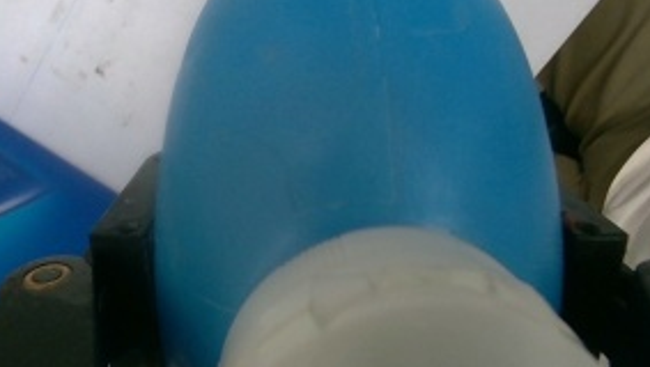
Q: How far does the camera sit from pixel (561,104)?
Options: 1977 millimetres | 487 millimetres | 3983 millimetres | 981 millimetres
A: 487 millimetres
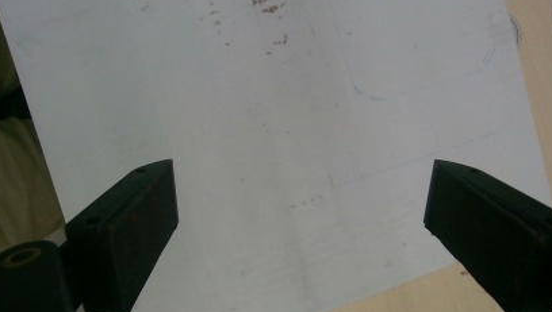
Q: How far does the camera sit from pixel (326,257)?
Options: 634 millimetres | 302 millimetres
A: 302 millimetres
